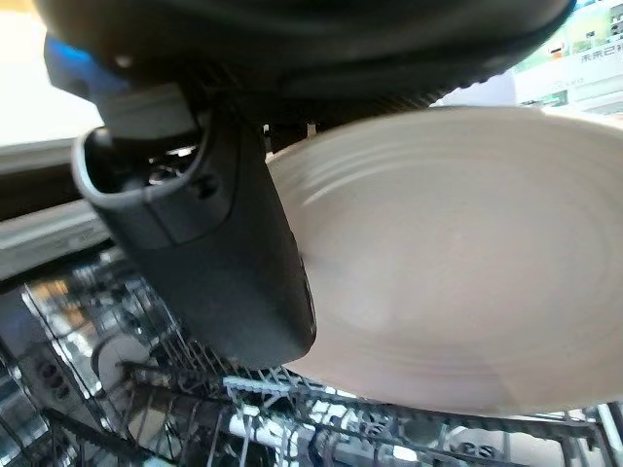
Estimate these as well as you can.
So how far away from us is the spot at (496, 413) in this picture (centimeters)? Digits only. 16.8
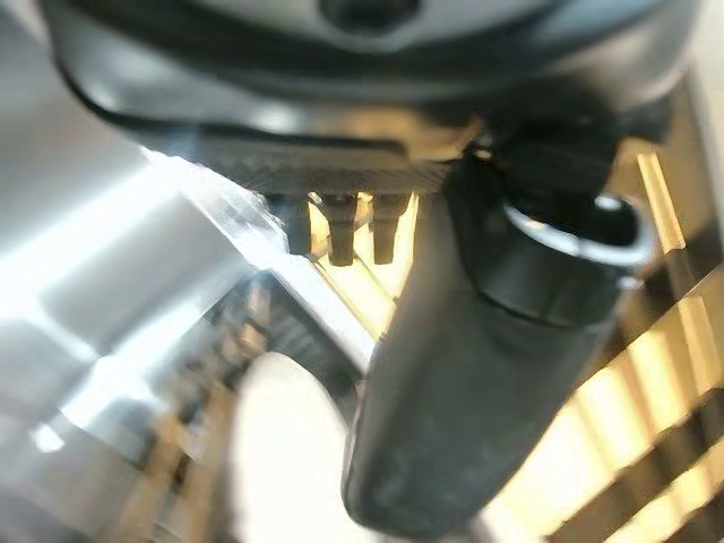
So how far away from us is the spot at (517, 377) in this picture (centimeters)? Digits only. 6.2
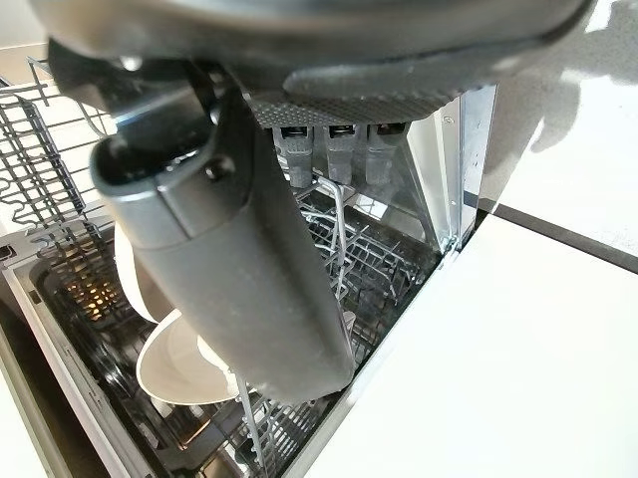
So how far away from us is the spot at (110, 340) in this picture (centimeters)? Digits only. 43.0
